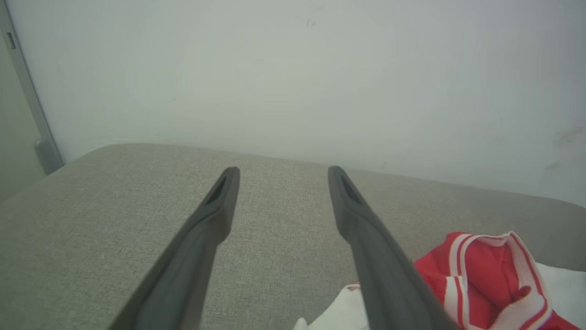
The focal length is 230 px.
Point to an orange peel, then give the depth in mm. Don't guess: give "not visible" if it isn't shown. not visible
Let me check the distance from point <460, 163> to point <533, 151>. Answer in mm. 202 millimetres.
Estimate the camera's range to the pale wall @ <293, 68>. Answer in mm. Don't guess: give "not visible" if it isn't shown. 512 millimetres.
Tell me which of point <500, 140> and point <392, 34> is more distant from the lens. Point <500, 140>.
